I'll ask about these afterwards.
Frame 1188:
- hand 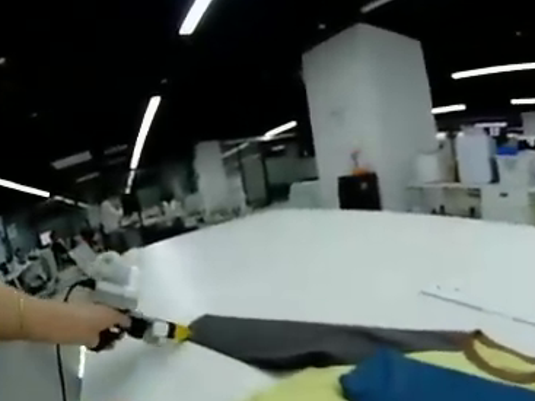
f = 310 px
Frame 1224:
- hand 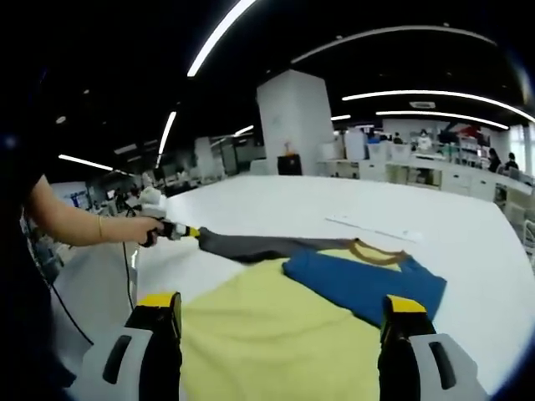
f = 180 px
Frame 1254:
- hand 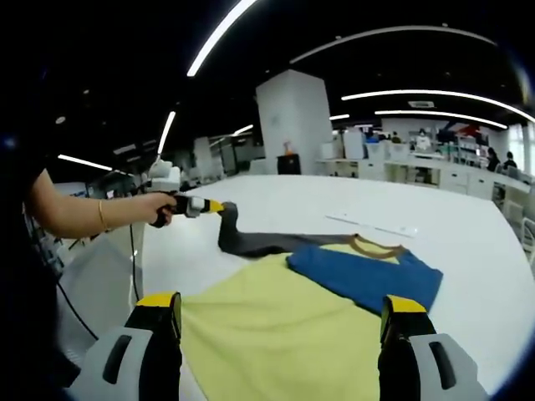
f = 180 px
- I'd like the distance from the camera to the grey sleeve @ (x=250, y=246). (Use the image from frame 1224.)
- 44 cm
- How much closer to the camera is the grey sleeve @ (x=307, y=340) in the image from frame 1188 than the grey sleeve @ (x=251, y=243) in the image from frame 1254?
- 7 cm
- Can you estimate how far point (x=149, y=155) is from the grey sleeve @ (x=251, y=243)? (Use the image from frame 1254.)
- 540 cm
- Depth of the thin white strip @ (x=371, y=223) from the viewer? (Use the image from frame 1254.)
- 46 cm
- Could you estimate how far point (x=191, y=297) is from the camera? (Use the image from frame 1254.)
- 29 cm
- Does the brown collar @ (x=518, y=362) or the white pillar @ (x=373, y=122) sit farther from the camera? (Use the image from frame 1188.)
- the white pillar
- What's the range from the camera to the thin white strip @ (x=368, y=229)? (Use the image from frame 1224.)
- 44 cm
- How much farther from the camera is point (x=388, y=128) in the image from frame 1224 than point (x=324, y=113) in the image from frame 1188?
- 74 cm
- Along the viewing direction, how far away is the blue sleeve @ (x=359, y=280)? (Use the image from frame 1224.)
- 26 cm
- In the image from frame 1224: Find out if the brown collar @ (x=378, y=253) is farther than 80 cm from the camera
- nope
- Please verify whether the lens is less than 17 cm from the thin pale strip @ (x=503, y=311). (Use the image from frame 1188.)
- nope
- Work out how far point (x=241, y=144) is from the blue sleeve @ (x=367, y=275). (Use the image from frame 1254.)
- 515 cm
